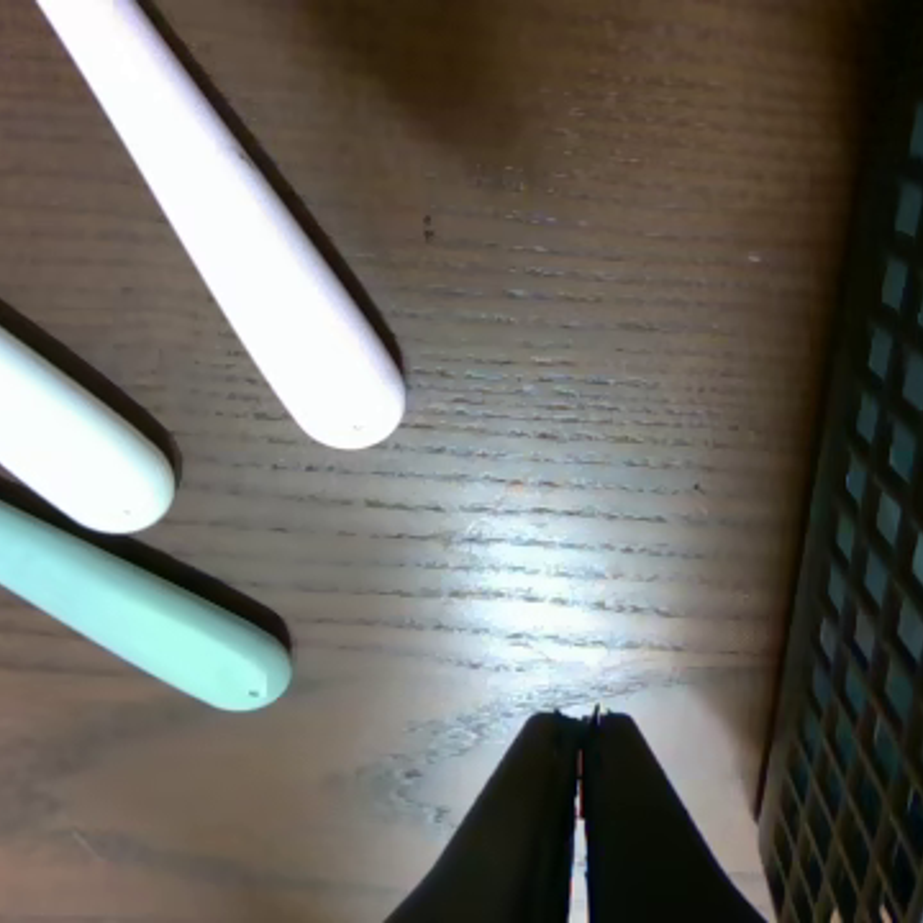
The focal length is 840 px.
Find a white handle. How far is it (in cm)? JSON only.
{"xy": [316, 347], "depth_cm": 15.3}
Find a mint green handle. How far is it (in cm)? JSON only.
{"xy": [157, 626], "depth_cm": 17.0}
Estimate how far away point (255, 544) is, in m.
0.172
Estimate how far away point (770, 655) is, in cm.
20.2
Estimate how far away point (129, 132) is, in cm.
13.5
